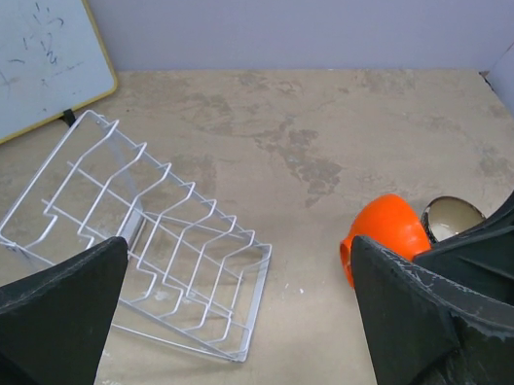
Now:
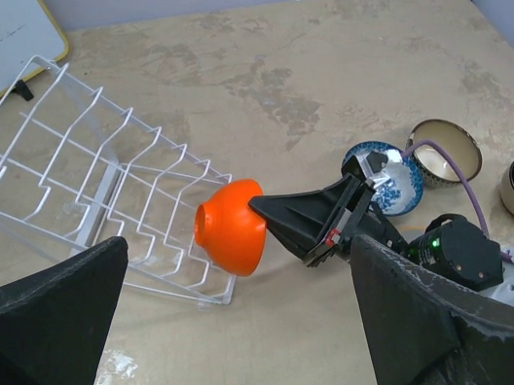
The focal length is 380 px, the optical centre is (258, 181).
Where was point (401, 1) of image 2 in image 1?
[426, 82]
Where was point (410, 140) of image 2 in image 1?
[425, 213]
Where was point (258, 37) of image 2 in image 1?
[290, 98]
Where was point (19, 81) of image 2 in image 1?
[68, 110]
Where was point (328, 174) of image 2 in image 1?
[343, 236]
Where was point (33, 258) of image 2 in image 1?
hidden
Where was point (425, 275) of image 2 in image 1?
on the gripper
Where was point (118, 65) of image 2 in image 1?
[158, 107]
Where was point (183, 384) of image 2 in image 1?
out of view
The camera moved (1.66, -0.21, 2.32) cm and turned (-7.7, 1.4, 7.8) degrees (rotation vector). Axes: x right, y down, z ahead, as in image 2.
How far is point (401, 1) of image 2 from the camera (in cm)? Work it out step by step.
Same point in image 1: (426, 82)
Lens distortion: small
Corrected for the turn = (426, 82) rotated by (7.7, -1.4, -7.8) degrees = (404, 4)
Disparity in x = 404 - 401 = 3 px, too small to triangulate
Depth by eye ≈ 82.0 cm
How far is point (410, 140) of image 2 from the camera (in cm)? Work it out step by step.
Same point in image 1: (425, 213)
Lens distortion: small
Corrected for the turn = (425, 213) rotated by (7.7, -1.4, -7.8) degrees = (414, 140)
Disparity in x = 414 - 410 = 4 px, too small to triangulate
Depth by eye ≈ 55.9 cm
